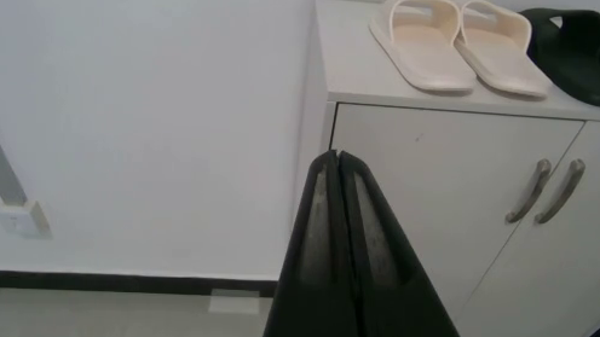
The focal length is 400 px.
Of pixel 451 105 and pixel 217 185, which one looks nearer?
pixel 451 105

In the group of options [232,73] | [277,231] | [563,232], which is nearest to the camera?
[563,232]

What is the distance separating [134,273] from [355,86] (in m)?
0.654

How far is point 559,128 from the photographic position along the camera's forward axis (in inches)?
12.53

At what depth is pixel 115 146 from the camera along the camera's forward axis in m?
0.585

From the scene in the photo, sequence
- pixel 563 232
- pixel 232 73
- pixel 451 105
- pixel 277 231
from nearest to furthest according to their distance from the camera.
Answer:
pixel 451 105 → pixel 563 232 → pixel 232 73 → pixel 277 231

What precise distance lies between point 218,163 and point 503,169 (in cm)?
40.5

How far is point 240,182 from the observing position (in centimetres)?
63.2

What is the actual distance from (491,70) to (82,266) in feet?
2.511

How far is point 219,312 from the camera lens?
78.9 centimetres

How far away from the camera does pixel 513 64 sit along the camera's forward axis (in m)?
0.327

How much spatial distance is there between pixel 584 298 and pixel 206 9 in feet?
1.908

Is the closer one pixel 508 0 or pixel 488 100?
pixel 488 100

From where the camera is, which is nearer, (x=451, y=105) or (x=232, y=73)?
(x=451, y=105)

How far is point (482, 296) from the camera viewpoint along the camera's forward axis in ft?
1.538

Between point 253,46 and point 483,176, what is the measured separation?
12.32 inches

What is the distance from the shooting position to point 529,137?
1.054 ft

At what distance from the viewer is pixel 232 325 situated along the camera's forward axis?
774 mm

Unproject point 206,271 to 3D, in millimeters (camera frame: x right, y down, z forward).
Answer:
(-187, 203, 772)

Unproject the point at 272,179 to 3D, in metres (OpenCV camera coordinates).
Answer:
(-0.045, 0.018, 0.630)

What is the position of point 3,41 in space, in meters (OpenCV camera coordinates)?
(-0.365, -0.155, 0.488)

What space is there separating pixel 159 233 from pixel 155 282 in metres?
0.137

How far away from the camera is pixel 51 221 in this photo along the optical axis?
26.59 inches
